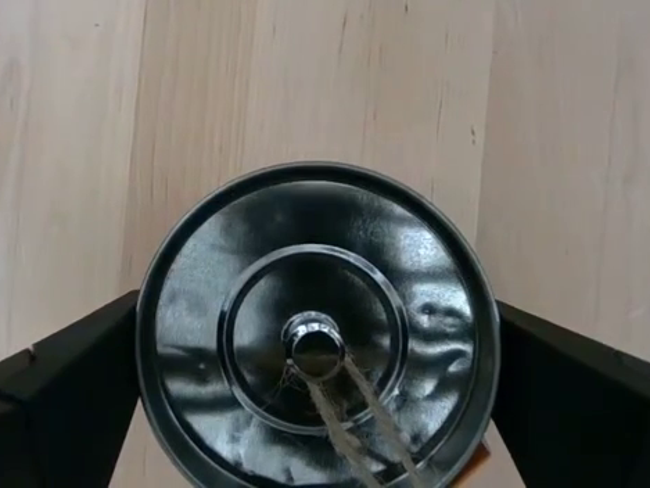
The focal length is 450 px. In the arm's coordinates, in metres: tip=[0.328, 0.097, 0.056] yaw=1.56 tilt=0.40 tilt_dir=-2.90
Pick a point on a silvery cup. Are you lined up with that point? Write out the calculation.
Silvery cup: at (315, 329)
Spot straight below the gripper: (309, 313)
Gap right in the image ≈ 0.002 m
Gap up in the image ≈ 0.000 m
Image right, in the arm's axes = (cos(yaw), sin(yaw)) = (cos(1.56), sin(1.56)) = (0.011, 1.000)
Image up, in the arm's axes = (-sin(yaw), cos(yaw)) = (-1.000, 0.011)
Move = gap right × image right + gap up × image up = 0.002 × (0.011, 1.000) + 0.000 × (-1.000, 0.011) = (0.000, 0.002) m
New position = tip + move = (0.328, 0.097) + (0.000, 0.002) = (0.328, 0.099) m
Length of the move = √(0.000² + 0.002²) = 0.002 m
Lined up (within 0.02 m)? 0.002 < 0.02, so yes
